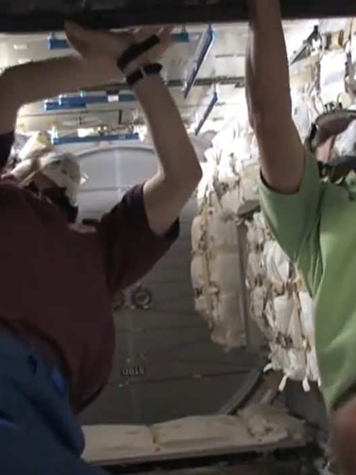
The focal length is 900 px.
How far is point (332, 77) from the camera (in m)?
3.10
